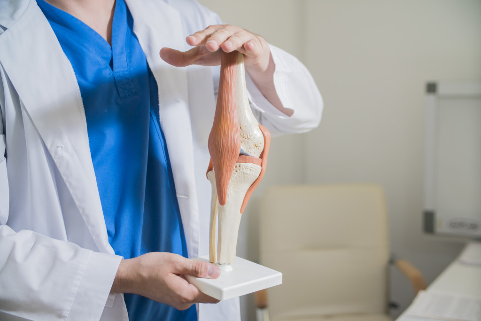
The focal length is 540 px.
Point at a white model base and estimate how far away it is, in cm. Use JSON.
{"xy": [237, 280], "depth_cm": 79.2}
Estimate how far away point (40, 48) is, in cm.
87.8
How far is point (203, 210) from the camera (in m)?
1.007
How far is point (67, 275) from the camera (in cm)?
79.6
